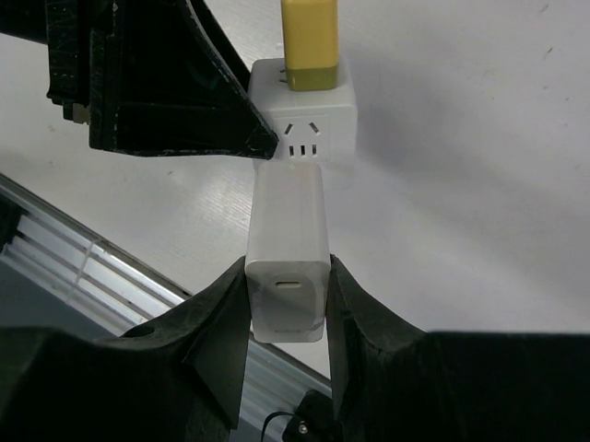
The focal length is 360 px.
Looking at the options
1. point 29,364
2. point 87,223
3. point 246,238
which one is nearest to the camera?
point 29,364

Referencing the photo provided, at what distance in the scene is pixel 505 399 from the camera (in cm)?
3.0

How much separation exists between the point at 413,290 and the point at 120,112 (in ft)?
0.985

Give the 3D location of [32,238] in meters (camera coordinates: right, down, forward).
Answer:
(-0.338, 0.023, 0.449)

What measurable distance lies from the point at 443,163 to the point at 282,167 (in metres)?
0.230

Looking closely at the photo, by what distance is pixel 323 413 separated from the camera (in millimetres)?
380

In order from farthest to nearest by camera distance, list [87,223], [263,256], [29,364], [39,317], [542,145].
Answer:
[39,317] → [87,223] → [542,145] → [263,256] → [29,364]

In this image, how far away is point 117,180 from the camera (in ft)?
1.360

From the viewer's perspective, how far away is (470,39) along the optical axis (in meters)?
0.320

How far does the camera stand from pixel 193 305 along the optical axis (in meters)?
0.093

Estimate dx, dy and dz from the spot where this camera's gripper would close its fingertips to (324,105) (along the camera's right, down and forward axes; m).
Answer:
(0.016, -0.076, 0.033)

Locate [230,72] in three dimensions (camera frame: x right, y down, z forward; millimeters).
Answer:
(-32, -66, 161)

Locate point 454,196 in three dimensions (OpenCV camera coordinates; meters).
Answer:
(0.142, -0.021, 0.337)

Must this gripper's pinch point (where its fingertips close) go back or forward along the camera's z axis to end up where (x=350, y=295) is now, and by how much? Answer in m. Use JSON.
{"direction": "back", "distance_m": 0.049}

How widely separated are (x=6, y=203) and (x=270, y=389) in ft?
1.282

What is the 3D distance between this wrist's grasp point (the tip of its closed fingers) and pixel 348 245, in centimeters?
22.1

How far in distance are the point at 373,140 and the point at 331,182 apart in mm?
150

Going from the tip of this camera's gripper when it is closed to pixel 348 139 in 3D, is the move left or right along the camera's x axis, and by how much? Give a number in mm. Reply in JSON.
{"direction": "right", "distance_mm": 31}

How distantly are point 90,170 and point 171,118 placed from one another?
322 millimetres

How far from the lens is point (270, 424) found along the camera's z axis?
402 mm

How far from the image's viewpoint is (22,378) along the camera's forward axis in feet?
0.110

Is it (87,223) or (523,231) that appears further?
(87,223)

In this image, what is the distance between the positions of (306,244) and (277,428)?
0.358m

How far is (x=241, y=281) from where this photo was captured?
11.9 centimetres

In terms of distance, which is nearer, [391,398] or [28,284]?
[391,398]

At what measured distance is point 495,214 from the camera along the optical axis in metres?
0.331

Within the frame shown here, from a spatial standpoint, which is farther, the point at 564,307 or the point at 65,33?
the point at 564,307
